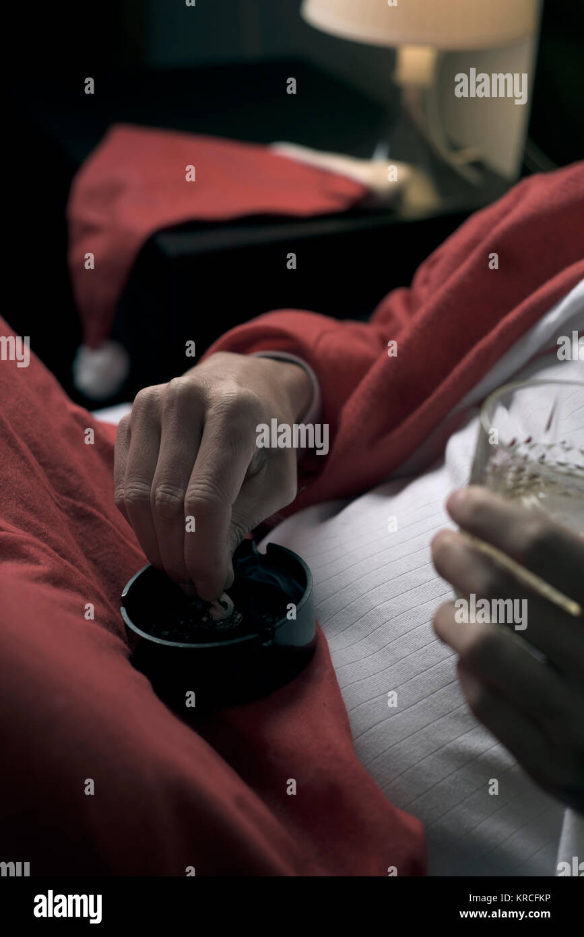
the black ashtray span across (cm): 9.8
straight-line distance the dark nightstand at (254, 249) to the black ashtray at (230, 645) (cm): 69.1
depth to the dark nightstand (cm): 125.6
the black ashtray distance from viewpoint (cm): 63.5
